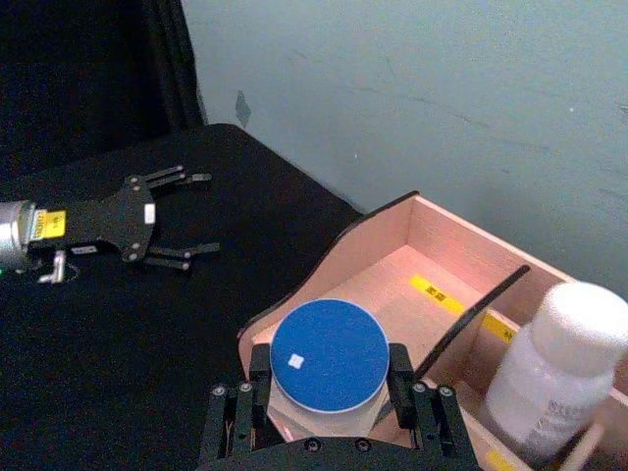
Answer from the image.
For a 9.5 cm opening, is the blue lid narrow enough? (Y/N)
Y.
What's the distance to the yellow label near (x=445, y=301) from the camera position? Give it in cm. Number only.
31.0
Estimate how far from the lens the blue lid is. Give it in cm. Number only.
15.2
